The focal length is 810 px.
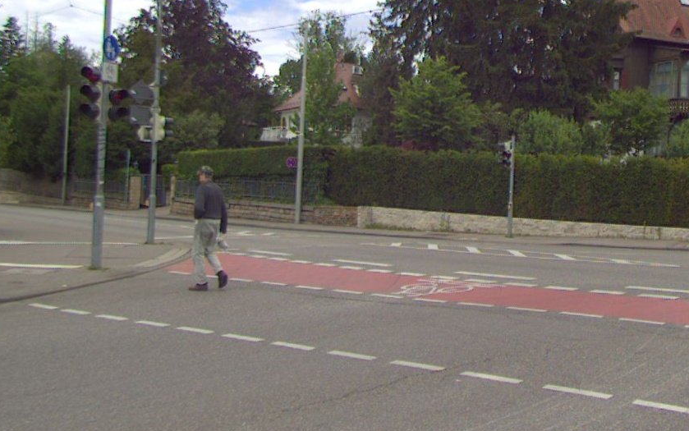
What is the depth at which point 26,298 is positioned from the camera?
10.4 m

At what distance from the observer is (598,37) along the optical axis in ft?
139

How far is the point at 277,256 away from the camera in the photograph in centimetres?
1481

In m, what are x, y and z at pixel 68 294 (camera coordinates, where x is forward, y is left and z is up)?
(10.78, 3.47, -0.95)

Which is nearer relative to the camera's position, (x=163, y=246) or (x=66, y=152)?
(x=163, y=246)

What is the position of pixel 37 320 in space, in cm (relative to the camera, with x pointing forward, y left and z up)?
(898, 320, -105)

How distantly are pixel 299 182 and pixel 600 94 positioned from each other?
16912 mm

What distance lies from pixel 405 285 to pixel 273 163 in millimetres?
26164

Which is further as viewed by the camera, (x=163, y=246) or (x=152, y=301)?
(x=163, y=246)

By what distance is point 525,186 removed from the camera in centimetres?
2894

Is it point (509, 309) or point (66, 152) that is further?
point (66, 152)

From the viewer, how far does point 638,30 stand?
51003 mm

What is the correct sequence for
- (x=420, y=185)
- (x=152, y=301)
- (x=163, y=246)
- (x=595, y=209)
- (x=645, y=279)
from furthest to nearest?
(x=420, y=185)
(x=595, y=209)
(x=163, y=246)
(x=645, y=279)
(x=152, y=301)

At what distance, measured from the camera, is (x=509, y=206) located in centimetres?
2940

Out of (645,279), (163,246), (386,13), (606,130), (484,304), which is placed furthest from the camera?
(386,13)

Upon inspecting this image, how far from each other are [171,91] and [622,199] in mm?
37350

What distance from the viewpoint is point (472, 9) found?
40328 millimetres

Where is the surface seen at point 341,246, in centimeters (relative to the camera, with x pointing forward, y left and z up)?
(1740, 3, -64)

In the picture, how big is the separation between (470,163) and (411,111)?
160 inches

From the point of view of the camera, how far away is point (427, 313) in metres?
8.77

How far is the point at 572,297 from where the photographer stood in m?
9.68

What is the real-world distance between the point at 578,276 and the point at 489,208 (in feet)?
59.5

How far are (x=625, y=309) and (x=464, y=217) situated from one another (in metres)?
21.3
